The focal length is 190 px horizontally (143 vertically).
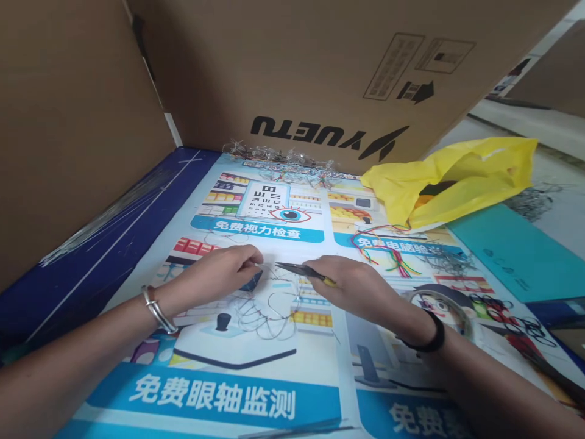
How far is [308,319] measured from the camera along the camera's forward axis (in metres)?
0.260

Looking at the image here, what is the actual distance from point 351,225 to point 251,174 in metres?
0.298

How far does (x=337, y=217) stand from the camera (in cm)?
42.6

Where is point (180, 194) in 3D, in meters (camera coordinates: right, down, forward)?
(-0.245, -0.071, 0.391)

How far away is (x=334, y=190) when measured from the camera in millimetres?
501

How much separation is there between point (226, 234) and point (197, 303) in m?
0.170

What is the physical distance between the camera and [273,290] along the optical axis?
0.279 metres

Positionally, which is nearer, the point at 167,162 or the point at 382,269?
the point at 382,269

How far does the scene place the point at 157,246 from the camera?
0.291 meters

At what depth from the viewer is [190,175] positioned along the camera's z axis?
45.1 cm

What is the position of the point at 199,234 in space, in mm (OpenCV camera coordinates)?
(-164, 36, 322)

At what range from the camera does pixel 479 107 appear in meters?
0.675

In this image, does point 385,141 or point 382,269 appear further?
point 385,141

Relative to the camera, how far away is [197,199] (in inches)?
15.19

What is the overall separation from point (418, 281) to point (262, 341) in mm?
271

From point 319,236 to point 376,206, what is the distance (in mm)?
198

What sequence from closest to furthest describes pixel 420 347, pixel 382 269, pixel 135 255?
pixel 420 347, pixel 135 255, pixel 382 269

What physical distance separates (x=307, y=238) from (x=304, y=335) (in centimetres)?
18.7

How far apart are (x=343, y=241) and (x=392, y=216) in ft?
0.465

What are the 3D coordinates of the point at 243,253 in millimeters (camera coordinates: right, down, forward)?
(-60, 54, 229)

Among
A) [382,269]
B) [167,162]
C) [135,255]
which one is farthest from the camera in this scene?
[167,162]

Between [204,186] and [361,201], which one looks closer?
[204,186]

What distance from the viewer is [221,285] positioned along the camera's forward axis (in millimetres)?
196
